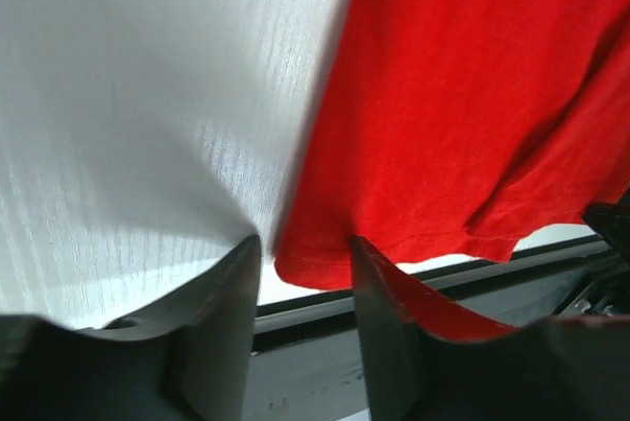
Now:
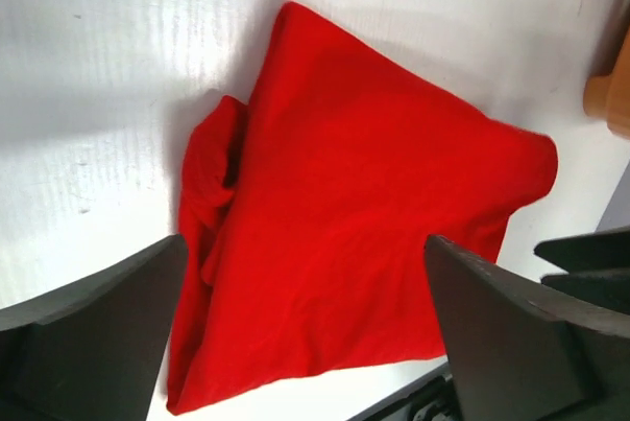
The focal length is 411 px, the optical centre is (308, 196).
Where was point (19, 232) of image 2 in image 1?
out of view
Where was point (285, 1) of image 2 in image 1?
out of view
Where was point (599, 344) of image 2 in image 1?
on the gripper
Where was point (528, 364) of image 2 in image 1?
on the gripper
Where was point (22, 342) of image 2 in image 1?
on the gripper
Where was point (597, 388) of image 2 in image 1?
on the gripper
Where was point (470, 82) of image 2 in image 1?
out of view
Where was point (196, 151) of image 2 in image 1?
out of view
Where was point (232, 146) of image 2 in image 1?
out of view
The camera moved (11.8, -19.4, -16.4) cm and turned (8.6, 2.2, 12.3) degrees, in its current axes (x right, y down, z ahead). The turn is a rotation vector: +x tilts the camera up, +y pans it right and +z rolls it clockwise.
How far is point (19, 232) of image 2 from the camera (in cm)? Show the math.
Match in image 1: out of view, so can't triangulate
Depth: about 17.2 cm
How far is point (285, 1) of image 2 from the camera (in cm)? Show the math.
Match in image 1: out of view, so can't triangulate
Depth: about 19.4 cm
